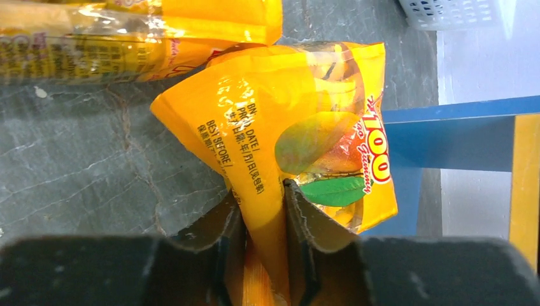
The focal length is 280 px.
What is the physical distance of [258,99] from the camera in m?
0.106

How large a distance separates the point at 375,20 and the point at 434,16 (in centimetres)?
8.7

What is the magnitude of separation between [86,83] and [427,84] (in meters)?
0.477

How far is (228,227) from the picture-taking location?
8.3cm

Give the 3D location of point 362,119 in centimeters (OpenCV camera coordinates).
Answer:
(5.7, -2.1, 16.8)

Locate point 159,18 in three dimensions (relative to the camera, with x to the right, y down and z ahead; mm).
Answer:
(-39, -48, 97)

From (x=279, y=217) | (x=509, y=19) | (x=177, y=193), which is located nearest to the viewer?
(x=279, y=217)

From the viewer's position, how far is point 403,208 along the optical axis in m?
0.356

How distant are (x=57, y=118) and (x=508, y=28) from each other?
0.454m

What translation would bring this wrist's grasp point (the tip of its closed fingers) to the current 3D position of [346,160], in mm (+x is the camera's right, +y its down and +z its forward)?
(49, -13, 20)

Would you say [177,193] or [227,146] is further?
[177,193]

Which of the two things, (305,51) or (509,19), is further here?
(509,19)

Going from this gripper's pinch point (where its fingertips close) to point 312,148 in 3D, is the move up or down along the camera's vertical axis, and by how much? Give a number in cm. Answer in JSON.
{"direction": "up", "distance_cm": 1.9}

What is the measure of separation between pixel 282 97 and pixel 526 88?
1.643 feet

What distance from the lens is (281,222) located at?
0.358 ft

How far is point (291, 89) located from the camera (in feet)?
0.391

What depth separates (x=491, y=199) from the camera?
46.8cm

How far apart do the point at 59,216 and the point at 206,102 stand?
8.8 cm

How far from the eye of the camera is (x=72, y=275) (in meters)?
0.031

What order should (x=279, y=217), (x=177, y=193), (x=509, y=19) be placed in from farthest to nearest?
(x=509, y=19) > (x=177, y=193) > (x=279, y=217)

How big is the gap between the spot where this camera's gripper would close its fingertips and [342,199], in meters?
0.053

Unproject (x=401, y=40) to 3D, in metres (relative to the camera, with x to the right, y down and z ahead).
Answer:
(0.180, -0.153, 0.370)

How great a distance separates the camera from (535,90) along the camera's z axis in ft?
1.354

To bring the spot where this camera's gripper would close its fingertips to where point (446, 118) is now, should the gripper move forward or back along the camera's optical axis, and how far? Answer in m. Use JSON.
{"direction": "forward", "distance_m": 0.052}

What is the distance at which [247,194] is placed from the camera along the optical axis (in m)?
0.104

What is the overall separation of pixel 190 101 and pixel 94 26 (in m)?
0.037

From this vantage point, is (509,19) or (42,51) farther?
(509,19)
